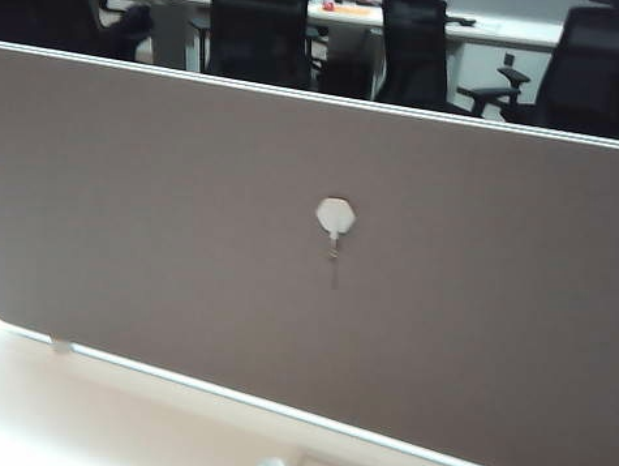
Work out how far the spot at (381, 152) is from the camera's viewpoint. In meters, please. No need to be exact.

0.45 meters.

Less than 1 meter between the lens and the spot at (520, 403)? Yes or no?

Yes.

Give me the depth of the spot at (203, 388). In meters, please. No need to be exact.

0.65 meters.

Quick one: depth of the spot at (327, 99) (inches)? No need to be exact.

18 inches.

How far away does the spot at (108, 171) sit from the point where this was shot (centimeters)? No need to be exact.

54 centimeters.

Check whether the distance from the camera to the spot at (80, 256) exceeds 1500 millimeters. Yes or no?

No.

